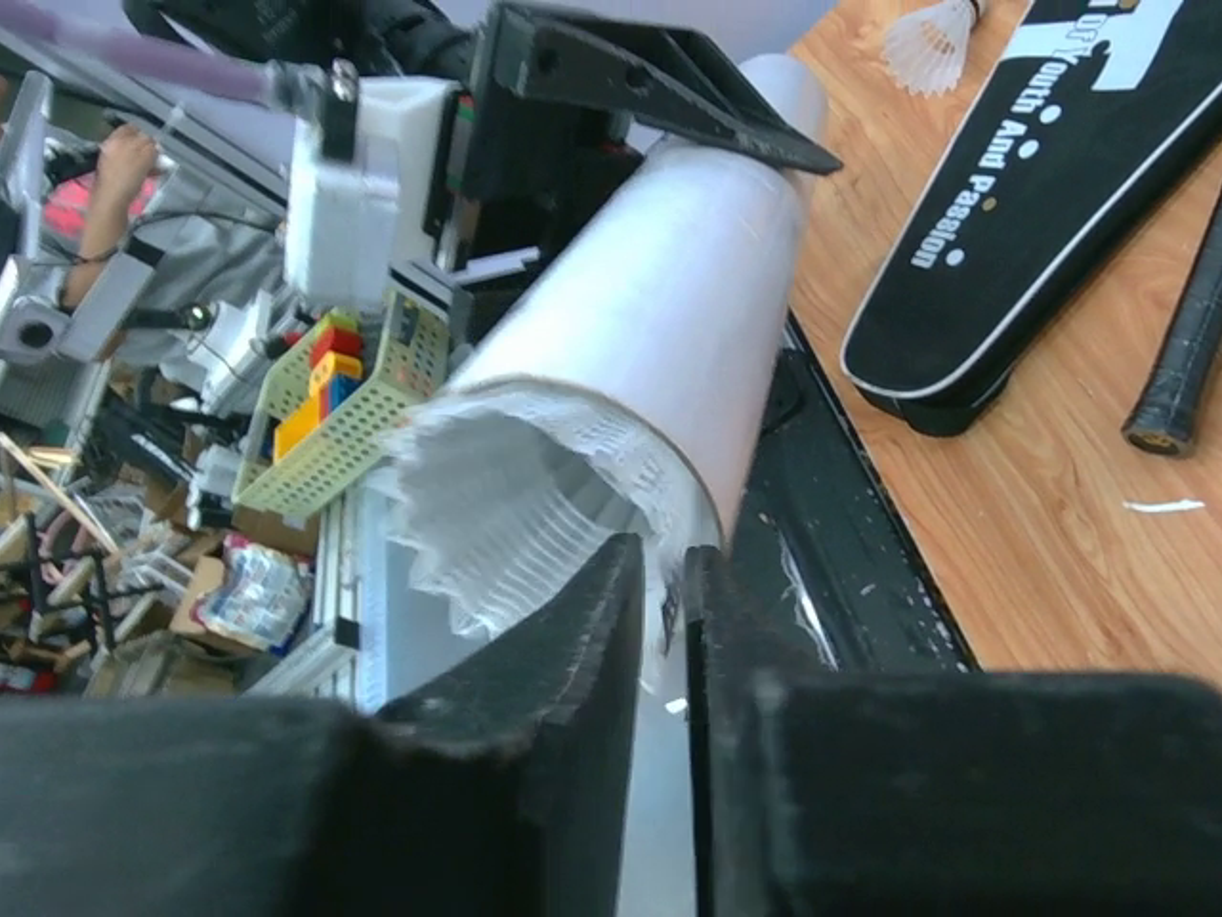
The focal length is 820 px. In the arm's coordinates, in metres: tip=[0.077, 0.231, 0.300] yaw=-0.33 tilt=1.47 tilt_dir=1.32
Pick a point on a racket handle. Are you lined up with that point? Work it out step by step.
Racket handle: at (1159, 428)
Spot straight below the gripper: (672, 558)
Error right in the picture ~ 0.065 m
Error up in the picture ~ 0.141 m
Picture right, in the arm's axes = (cos(yaw), sin(yaw)) = (cos(-0.33), sin(-0.33)) = (0.946, -0.324)
Picture up, in the arm's axes = (-sin(yaw), cos(yaw)) = (0.324, 0.946)
Move = error right * picture right + error up * picture up = 0.065 * (0.946, -0.324) + 0.141 * (0.324, 0.946) = (0.107, 0.112) m
Target = tip + move = (0.077, 0.231) + (0.107, 0.112) = (0.184, 0.343) m
Length of the move = sqrt(0.107**2 + 0.112**2) = 0.155 m
Lined up (within 0.02 m)? 0.155 >= 0.02, so no
